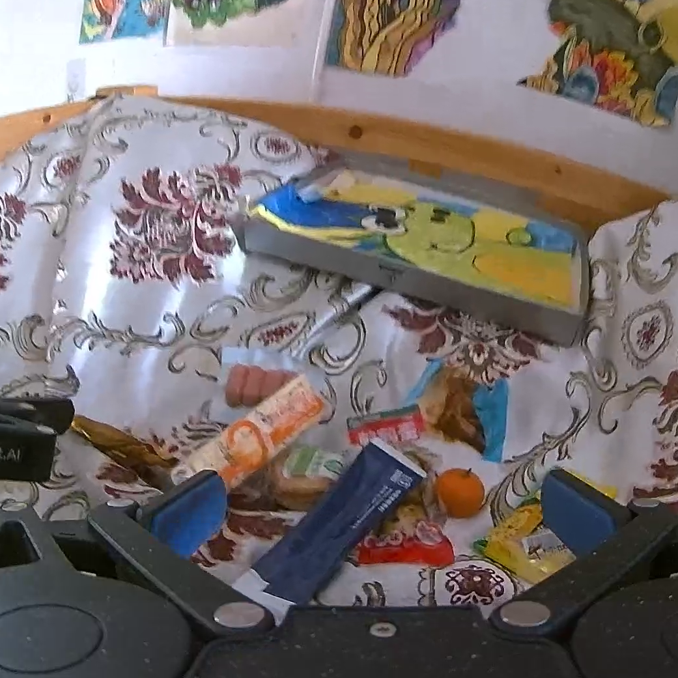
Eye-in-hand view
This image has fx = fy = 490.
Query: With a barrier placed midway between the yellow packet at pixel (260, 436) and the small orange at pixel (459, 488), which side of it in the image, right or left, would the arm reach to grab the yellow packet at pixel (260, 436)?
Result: Left
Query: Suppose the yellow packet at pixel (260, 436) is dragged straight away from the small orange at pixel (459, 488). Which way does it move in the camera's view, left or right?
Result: Left
